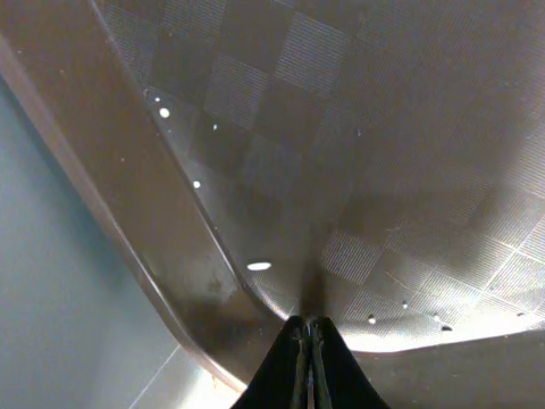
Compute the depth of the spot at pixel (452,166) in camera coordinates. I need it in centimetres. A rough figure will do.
Around 8 cm
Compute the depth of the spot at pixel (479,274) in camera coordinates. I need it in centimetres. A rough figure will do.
Around 9 cm
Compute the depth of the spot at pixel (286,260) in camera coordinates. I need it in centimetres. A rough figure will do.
Around 10 cm
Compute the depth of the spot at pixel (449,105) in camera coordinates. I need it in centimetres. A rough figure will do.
Around 7 cm
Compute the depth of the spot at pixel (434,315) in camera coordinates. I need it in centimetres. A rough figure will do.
Around 10 cm
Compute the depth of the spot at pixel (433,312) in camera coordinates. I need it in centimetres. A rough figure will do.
Around 10 cm
